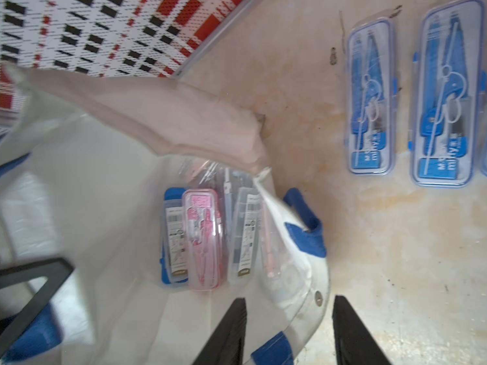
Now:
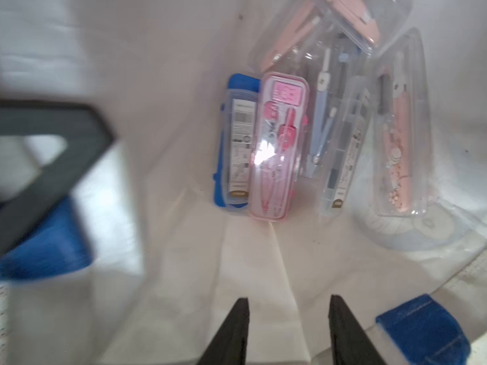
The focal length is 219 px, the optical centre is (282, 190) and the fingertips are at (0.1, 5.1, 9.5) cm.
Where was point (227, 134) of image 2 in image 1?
[165, 231]
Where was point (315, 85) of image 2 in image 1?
[222, 190]
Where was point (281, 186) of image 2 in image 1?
[211, 263]
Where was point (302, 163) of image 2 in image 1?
[223, 243]
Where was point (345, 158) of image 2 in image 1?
[242, 240]
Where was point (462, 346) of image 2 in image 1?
[289, 361]
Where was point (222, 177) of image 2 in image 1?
[166, 261]
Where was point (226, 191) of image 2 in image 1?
[170, 272]
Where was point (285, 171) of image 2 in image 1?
[211, 251]
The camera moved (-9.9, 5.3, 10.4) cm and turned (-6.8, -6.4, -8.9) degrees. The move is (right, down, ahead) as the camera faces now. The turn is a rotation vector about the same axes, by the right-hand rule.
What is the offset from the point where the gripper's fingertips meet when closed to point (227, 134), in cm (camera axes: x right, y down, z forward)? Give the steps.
Match in image 1: (165, 231)
Lens distortion: small, but non-square pixels can throw off triangulation
Depth by eye ≈ 23.6 cm
Right of the camera ≈ -6.0 cm
Down from the camera ≈ -5.6 cm
Offset = (right, down, depth) − fingertips = (-6.0, -5.6, 23.6) − (0.1, 5.1, 9.5) = (-6.1, -10.7, 14.1) cm
Is that point where the fingertips would close? no
